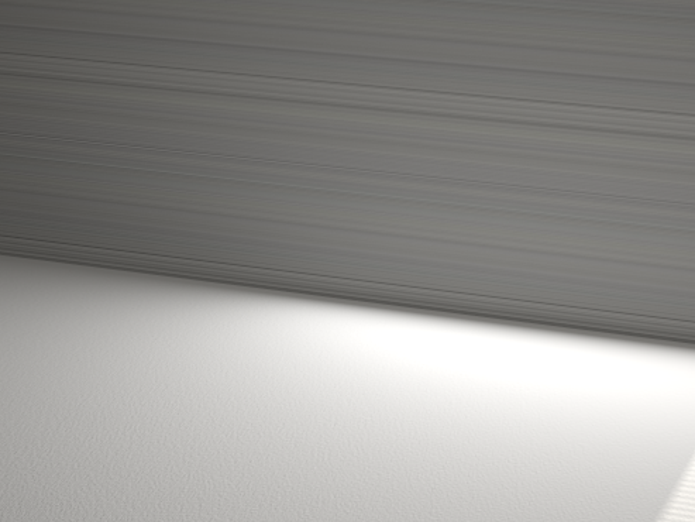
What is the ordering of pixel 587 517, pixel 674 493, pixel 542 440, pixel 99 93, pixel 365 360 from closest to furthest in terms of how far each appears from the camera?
pixel 587 517, pixel 674 493, pixel 542 440, pixel 365 360, pixel 99 93

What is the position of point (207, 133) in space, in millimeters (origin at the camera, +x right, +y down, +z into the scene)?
(-631, -577, 5591)

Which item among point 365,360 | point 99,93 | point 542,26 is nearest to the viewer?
point 365,360

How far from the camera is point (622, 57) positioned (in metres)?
5.26

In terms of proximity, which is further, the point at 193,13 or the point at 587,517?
the point at 193,13

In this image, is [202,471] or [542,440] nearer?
[202,471]

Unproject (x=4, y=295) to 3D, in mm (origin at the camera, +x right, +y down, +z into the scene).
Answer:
(-1442, 147, 5155)

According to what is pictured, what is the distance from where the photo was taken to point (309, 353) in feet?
15.6

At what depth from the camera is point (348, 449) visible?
3.82 meters

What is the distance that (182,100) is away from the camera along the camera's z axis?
558cm

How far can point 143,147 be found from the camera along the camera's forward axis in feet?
18.5

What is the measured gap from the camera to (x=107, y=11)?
218 inches

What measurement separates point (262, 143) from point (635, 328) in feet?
5.91

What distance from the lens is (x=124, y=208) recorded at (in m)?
5.72

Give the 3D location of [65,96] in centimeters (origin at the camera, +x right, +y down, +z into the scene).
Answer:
(-130, -76, 566)

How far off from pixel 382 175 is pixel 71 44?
1548 millimetres

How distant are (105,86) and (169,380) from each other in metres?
1.87

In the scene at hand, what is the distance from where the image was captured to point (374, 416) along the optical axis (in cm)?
413

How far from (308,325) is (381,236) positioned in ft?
2.09

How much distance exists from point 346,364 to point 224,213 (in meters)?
1.28

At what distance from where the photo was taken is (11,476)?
3.35 metres

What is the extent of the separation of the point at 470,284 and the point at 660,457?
5.45 feet

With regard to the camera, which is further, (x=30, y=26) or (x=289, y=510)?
(x=30, y=26)
